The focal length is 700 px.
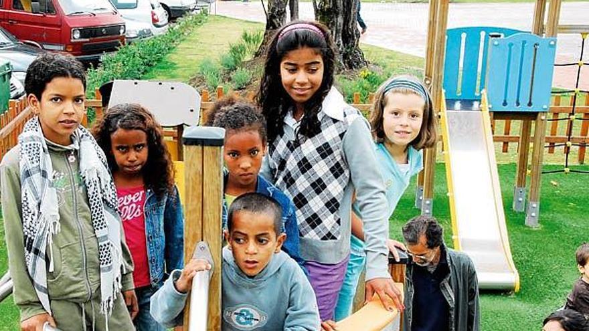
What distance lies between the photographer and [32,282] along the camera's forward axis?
7.45ft

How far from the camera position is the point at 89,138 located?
239cm

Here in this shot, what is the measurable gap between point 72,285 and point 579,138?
23.6 feet

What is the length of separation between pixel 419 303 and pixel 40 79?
2087 mm

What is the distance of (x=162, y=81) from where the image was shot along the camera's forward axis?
15.3ft

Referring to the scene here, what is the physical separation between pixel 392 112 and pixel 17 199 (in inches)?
59.1

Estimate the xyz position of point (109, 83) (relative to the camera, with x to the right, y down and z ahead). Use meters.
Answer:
(-1.28, -0.57, 4.83)

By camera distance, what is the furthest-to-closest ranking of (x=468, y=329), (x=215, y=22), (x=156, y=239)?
(x=215, y=22)
(x=468, y=329)
(x=156, y=239)

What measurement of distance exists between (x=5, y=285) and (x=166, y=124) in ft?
7.12

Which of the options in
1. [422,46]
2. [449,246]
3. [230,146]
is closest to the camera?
[230,146]

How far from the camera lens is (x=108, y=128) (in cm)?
263

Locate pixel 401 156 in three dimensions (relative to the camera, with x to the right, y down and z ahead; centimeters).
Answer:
(45, -4, 288)

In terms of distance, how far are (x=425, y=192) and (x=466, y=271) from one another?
10.1 ft

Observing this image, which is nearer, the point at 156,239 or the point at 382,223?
the point at 382,223

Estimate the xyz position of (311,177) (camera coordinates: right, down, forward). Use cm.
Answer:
(5, 4, 222)

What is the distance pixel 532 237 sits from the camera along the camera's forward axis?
6.28 m

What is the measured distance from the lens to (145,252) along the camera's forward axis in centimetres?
267

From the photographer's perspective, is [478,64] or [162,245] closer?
[162,245]

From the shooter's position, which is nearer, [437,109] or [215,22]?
[437,109]

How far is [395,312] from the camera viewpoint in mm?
1999

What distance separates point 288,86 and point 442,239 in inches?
59.4

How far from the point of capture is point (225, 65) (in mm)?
12094

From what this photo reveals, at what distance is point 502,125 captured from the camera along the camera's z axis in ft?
32.8
